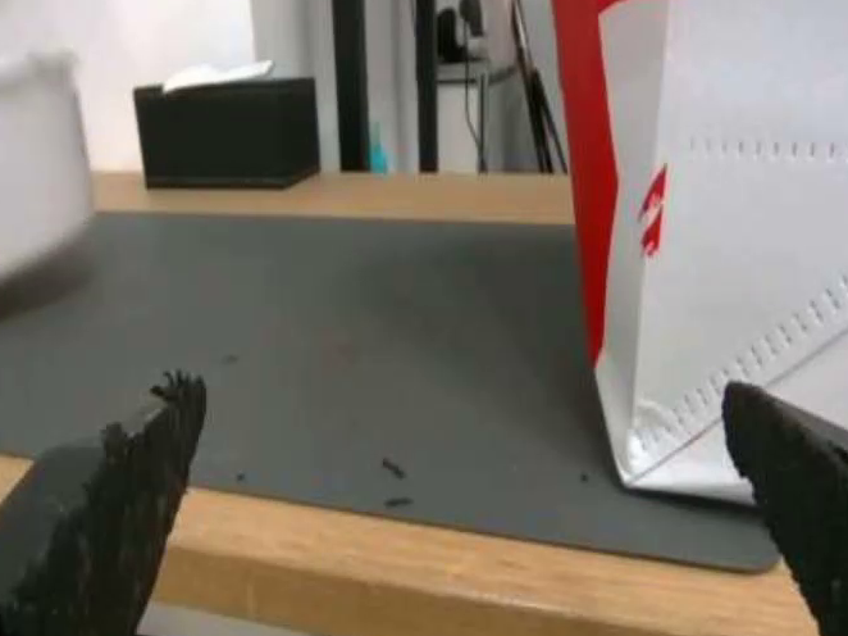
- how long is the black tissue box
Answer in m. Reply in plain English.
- 0.227 metres or so.
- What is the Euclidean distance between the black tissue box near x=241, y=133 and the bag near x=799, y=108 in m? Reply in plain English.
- approx 0.692 metres
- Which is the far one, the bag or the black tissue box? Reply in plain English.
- That would be the black tissue box.
